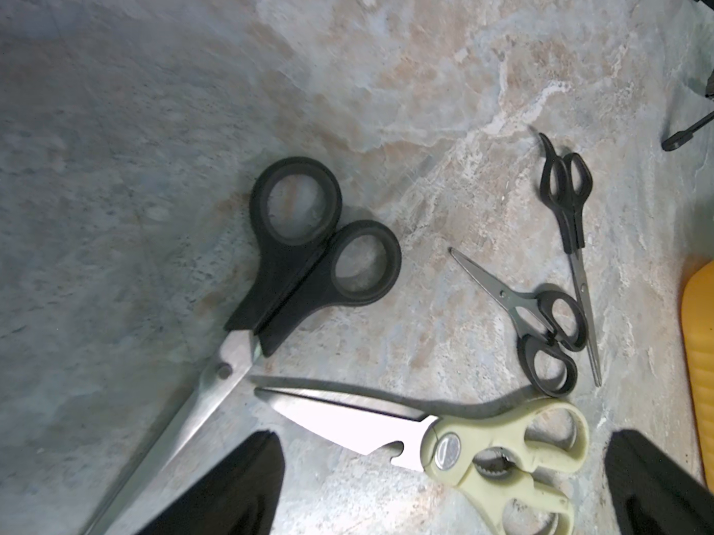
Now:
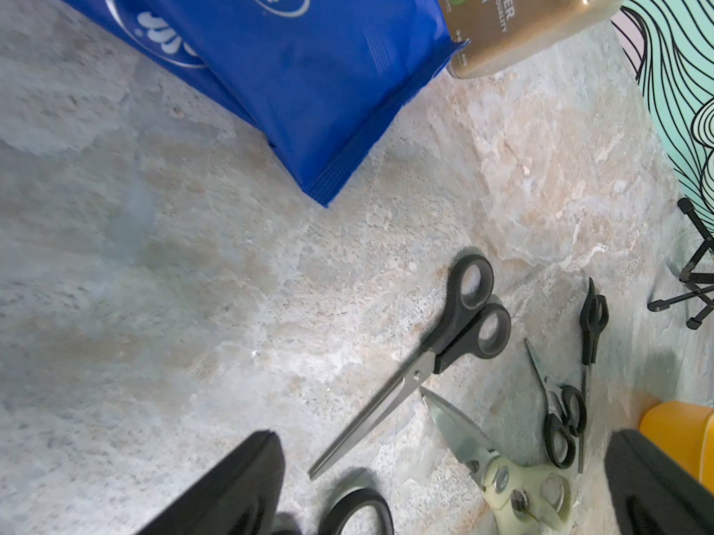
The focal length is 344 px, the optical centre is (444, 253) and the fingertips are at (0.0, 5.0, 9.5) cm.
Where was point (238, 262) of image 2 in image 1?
out of view
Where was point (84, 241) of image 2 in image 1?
out of view
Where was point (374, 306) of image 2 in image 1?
[91, 299]
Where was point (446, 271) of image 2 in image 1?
[241, 200]
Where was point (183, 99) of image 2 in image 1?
out of view
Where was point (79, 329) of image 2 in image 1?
out of view
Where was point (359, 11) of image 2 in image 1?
out of view
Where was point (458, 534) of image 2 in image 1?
[405, 531]
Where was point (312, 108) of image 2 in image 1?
out of view
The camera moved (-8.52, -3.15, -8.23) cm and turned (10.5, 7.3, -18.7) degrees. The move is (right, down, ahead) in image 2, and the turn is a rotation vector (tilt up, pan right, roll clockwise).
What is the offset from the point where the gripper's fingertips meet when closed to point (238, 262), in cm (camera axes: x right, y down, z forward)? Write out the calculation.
Match in image 1: out of view, so can't triangulate
Estimated depth ≈ 13.2 cm
Right of the camera = (x - centre x) · depth / focal length = (238 - 444) · 13.2 / 344 = -7.9 cm
Down from the camera = (y - centre y) · depth / focal length = (262 - 253) · 13.2 / 344 = 0.3 cm
Offset = (right, down, depth) - fingertips = (-7.9, 0.3, 13.2) - (0.0, 5.0, 9.5) = (-7.9, -4.7, 3.7) cm
Would the fingertips close on that exact spot? no
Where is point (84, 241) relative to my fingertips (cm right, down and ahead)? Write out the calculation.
Match in image 1: out of view, so can't triangulate
Estimated depth ≈ 10.4 cm
Right of the camera = (x - centre x) · depth / focal length = (84 - 444) · 10.4 / 344 = -10.9 cm
Down from the camera = (y - centre y) · depth / focal length = (241 - 253) · 10.4 / 344 = -0.4 cm
Offset = (right, down, depth) - fingertips = (-10.9, -0.4, 10.4) - (0.0, 5.0, 9.5) = (-10.9, -5.4, 0.9) cm
Would the fingertips close on that exact spot? no
